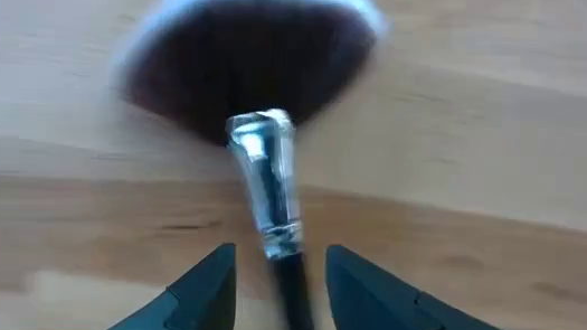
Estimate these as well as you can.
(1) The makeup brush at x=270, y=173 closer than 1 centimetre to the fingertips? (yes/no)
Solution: no
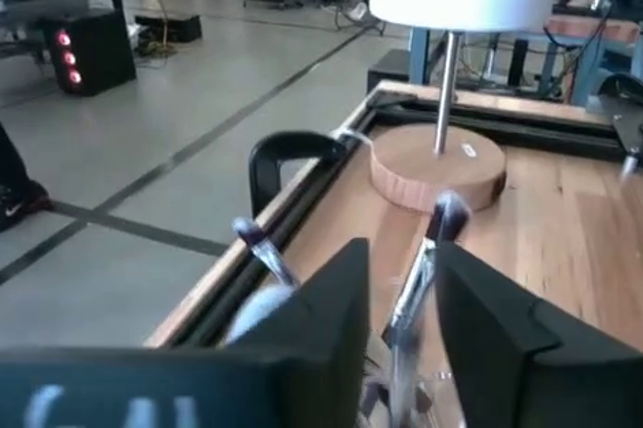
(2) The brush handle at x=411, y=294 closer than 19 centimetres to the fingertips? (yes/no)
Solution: yes
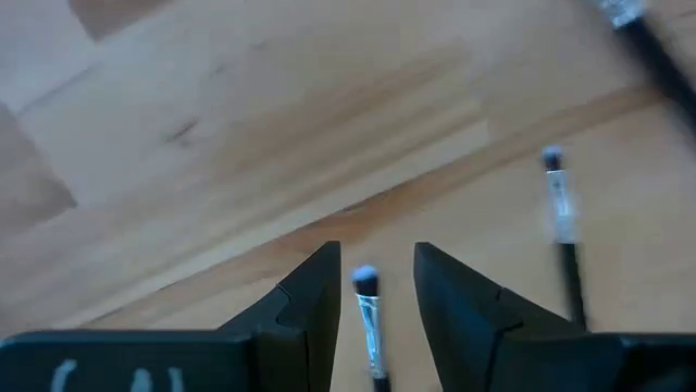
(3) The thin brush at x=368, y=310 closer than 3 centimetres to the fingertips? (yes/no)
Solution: no
